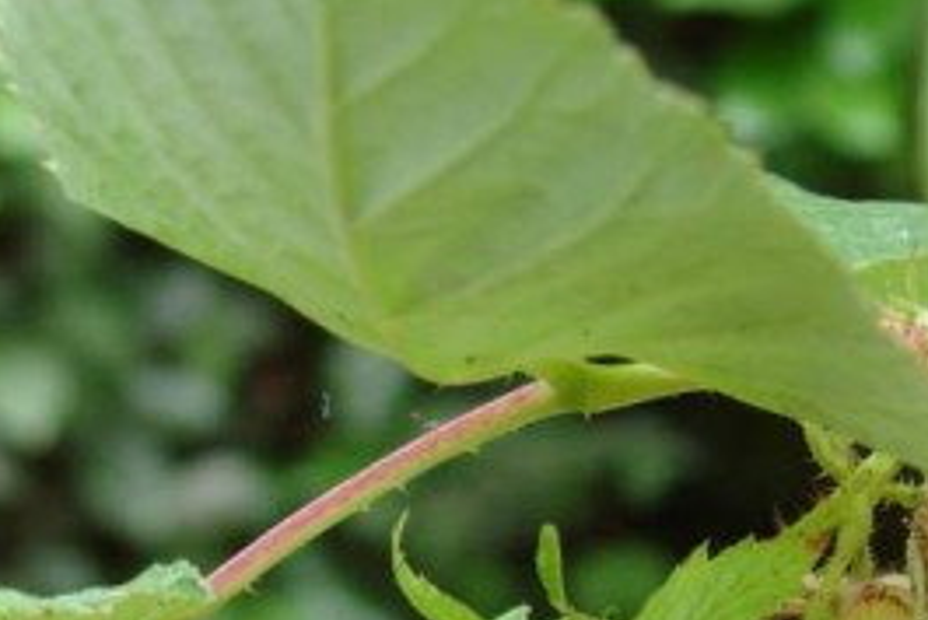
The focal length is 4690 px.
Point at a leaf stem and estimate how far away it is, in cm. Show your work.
Position in the image: (446, 450)
Opposite edges: (208, 579), (691, 380)
Size in pixels = √((691 - 208)² + (579 - 380)²) = 522 px
Real size ≈ 3.2 cm
Depth = focal length × real size / size in pixels = 4690 × 3.2 / 522 = 28.8 cm
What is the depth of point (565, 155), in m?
0.248
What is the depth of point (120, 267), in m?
1.215
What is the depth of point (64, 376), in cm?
118.0
